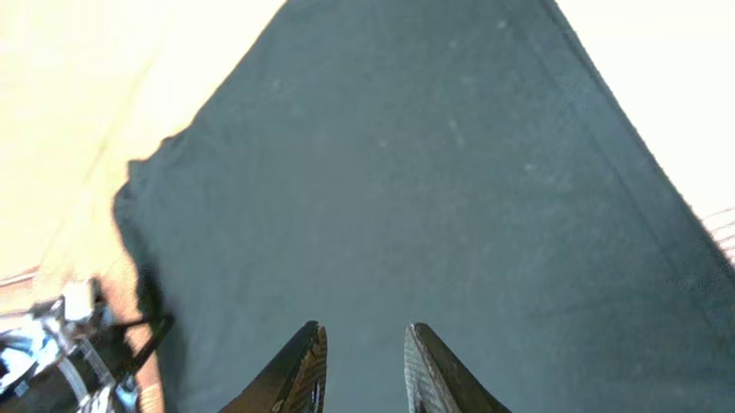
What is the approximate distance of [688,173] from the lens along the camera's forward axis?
0.19 m

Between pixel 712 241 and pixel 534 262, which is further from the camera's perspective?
pixel 534 262

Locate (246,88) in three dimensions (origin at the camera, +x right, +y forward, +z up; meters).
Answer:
(-0.122, 0.384, 0.120)

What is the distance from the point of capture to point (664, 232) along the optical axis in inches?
7.86

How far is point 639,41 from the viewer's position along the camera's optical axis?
0.20m

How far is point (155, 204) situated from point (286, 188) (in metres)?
0.27

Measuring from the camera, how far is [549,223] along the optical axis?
23.2 centimetres

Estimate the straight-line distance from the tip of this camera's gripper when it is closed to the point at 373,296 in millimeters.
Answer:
225

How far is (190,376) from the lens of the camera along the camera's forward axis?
508mm

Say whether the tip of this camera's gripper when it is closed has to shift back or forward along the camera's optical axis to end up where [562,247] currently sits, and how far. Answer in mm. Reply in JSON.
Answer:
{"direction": "forward", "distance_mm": 134}

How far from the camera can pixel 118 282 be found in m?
0.62

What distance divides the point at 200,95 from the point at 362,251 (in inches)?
10.92

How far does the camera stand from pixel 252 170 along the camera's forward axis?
1.281 ft

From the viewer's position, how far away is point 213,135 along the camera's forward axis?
0.42m

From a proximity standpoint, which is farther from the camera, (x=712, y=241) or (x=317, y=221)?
(x=317, y=221)

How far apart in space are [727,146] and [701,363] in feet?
0.37

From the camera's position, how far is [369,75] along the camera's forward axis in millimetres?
298

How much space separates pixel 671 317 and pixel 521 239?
86 millimetres

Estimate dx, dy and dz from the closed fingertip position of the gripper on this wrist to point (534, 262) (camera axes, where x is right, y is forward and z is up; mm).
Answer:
(110, 144, -2)

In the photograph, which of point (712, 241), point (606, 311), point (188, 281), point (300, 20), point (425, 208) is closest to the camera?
point (712, 241)

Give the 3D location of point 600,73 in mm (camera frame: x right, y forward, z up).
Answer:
(134, 209, 74)

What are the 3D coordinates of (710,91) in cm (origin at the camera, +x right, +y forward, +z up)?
(17.2, 18.4, 5.7)

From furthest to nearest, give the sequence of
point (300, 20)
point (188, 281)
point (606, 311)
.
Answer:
point (188, 281) → point (300, 20) → point (606, 311)

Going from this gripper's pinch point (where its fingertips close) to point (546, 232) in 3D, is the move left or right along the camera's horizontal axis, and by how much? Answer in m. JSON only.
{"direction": "right", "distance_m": 0.115}

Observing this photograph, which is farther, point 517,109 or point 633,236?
point 517,109

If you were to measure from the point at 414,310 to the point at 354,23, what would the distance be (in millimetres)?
236

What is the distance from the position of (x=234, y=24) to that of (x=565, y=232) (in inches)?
14.40
